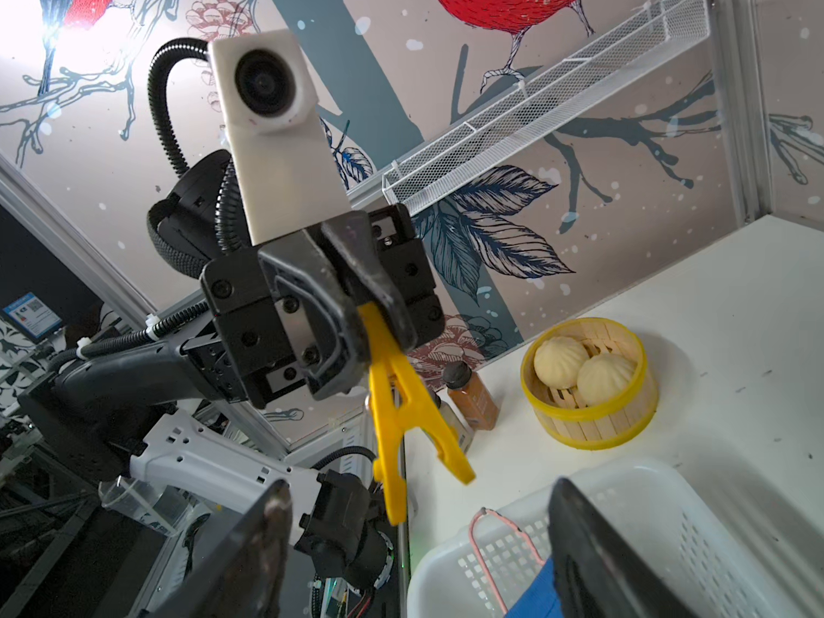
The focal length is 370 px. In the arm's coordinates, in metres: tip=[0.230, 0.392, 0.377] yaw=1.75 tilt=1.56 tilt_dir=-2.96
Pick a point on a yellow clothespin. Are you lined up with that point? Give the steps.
Yellow clothespin: at (402, 411)
Going straight down, the gripper lands: below the image
Error right in the image ≈ 0.002 m
Error up in the image ≈ 0.014 m
Image right, in the arm's axes = (cos(yaw), sin(yaw)) = (cos(1.75), sin(1.75)) = (-0.178, 0.984)
Image up, in the arm's axes = (-sin(yaw), cos(yaw)) = (-0.984, -0.178)
Move = error right · image right + error up · image up = 0.002 · (-0.178, 0.984) + 0.014 · (-0.984, -0.178) = (-0.014, -0.001) m
New position = tip + move = (0.230, 0.392) + (-0.014, -0.001) = (0.216, 0.391) m
Distance to move = √((-0.014)² + (-0.001)²) = 0.014 m
Lined up (within 0.02 m)? 0.014 < 0.02, so yes
